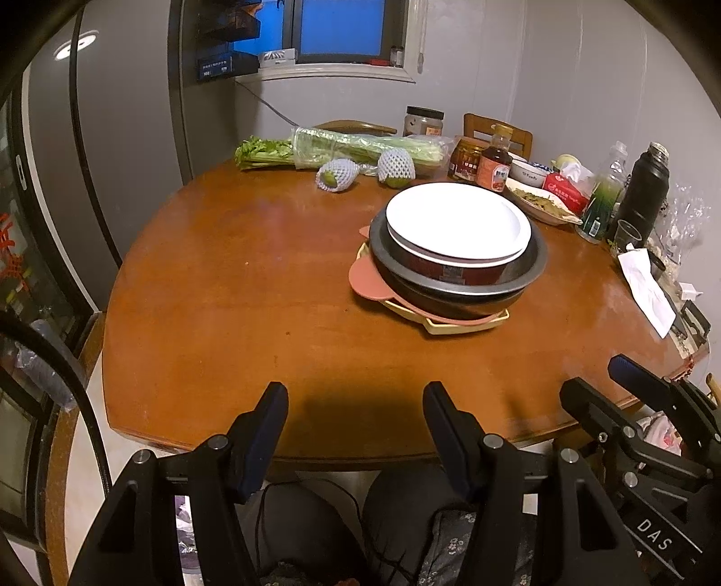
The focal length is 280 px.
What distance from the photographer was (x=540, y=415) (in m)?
0.17

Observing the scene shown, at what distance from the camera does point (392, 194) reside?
0.41 m

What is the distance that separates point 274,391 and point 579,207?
681 mm

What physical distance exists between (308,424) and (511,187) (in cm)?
58.5

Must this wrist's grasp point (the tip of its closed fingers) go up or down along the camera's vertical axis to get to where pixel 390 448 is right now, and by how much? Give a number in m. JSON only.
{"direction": "down", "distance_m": 0.046}

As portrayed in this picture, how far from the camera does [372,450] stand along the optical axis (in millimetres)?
153

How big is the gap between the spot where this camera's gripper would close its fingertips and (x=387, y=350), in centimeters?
7.9

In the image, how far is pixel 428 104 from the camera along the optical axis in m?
1.12

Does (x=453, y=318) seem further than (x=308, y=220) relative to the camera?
No

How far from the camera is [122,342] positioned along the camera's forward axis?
18.5 cm

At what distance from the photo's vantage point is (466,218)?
18.9 centimetres

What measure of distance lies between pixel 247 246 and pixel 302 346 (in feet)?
0.51

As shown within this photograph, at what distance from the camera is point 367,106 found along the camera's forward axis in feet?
3.69

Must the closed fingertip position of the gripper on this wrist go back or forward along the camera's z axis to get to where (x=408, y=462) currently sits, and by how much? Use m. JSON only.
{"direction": "forward", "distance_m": 0.021}

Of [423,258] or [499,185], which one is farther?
[499,185]

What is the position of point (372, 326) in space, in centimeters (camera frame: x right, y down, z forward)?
(1.2, 0.9, 22.1)

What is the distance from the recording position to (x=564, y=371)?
19.7cm

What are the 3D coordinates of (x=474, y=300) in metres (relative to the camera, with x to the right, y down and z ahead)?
(0.076, -0.009, 0.169)

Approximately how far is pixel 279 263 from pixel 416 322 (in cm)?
14.7

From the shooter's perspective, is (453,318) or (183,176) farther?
(183,176)

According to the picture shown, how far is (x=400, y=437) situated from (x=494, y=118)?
1.73 metres

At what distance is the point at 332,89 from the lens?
3.401 feet

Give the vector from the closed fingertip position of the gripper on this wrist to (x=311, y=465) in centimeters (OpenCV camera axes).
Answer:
(-2.8, 5.6, 1.7)

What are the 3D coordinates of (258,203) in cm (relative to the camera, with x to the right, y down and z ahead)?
(-14.7, -16.5, 36.7)

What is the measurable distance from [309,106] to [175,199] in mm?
1109

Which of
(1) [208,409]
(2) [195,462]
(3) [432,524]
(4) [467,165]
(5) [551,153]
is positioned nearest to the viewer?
(2) [195,462]

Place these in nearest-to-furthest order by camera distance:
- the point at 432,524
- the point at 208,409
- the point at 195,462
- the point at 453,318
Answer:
the point at 195,462
the point at 208,409
the point at 453,318
the point at 432,524
